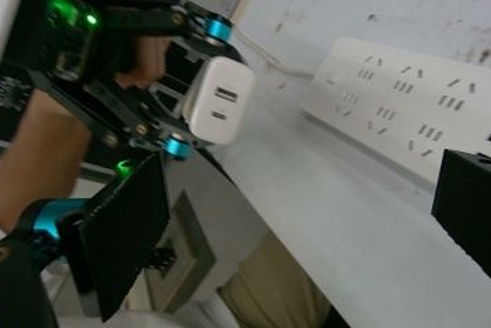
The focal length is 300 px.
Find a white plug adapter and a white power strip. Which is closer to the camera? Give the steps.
White plug adapter: at (221, 85), depth ≈ 16.4 cm
White power strip: at (419, 104), depth ≈ 22.8 cm
Depths: 16.4 < 22.8
Closer to the camera: white plug adapter
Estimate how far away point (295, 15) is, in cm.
43.1
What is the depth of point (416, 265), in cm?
22.1
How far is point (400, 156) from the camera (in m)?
0.227
